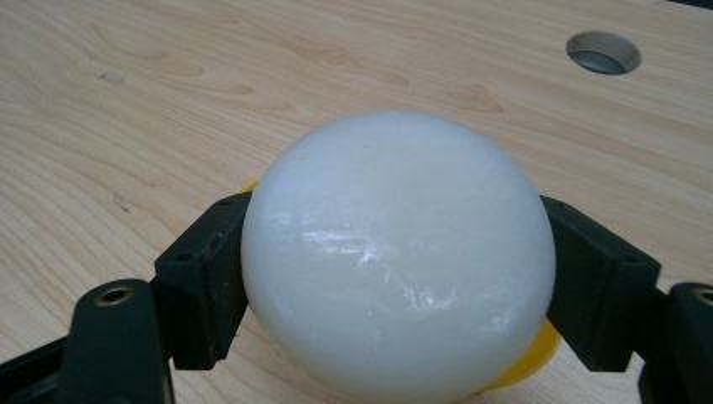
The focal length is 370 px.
- larger camera distance the surface at 649,248 or the white ball at 397,253: surface at 649,248
- the white ball at 397,253 → the surface at 649,248 length (centimeters): 18.5
- Distance (the surface at 316,224, the surface at 24,59) (centimeters): 37.4
- viewer distance to the surface at 316,224 (centimeters): 7.1
- depth of the surface at 175,329 (centimeters): 6.7
- the surface at 466,275 vs the surface at 24,59 farther: surface at 24,59
